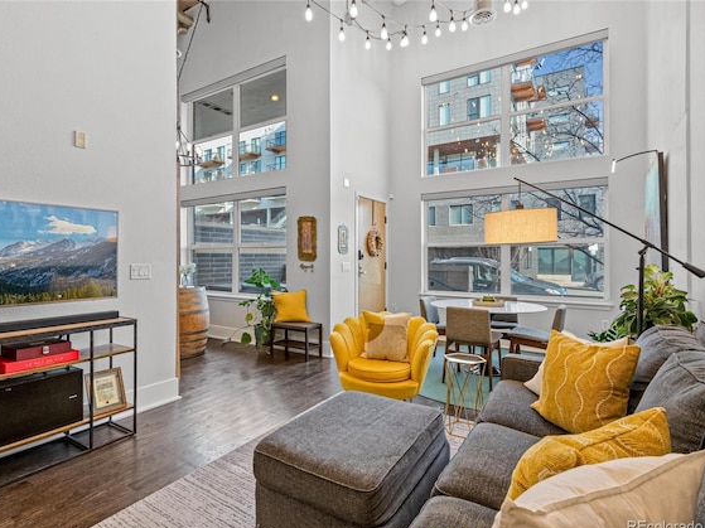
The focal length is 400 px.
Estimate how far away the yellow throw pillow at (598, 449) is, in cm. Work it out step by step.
Edges: (511, 475), (669, 427)
Actual size ≈ 39.4 cm
Apparent size = √((669 - 511)² + (475 - 427)²) = 165 px
Depth = focal length × actual size / apparent size = 400 × 39.4 / 165 = 95.5 cm
